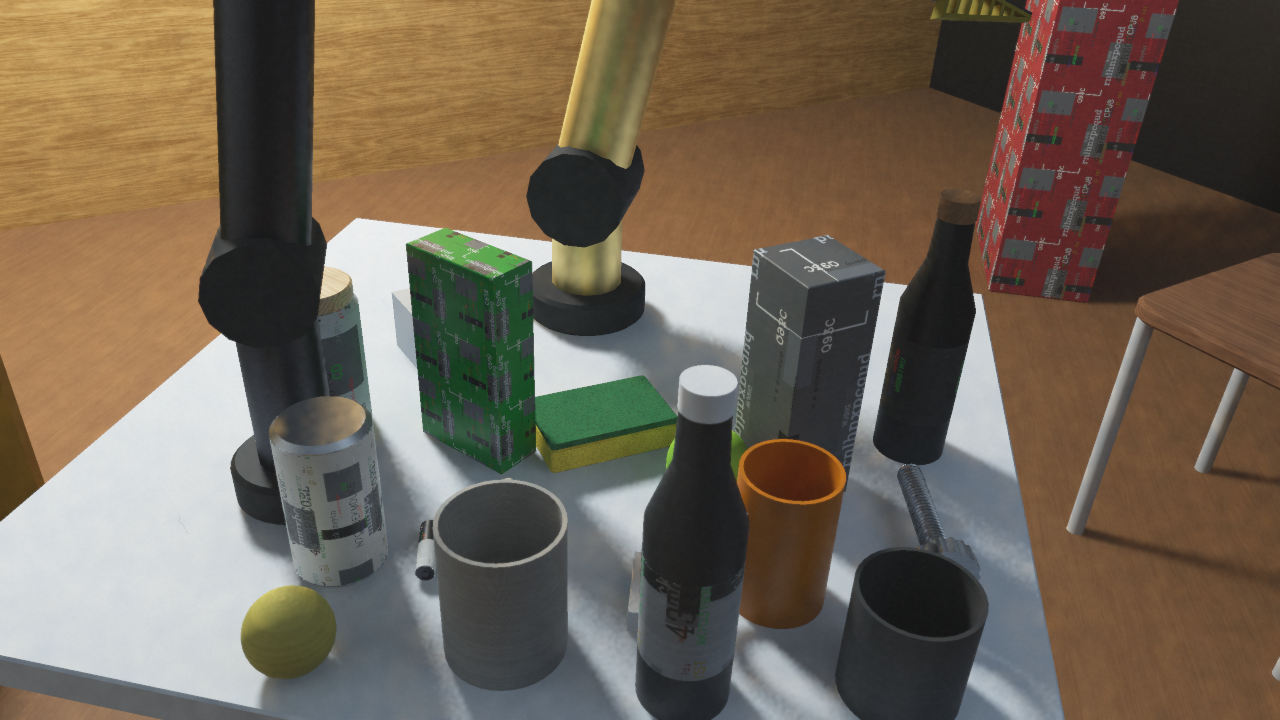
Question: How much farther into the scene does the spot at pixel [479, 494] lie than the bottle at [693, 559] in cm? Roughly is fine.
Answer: 10 cm

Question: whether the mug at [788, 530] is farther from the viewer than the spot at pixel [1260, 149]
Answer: no

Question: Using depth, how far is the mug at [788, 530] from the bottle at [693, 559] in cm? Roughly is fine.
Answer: 12 cm

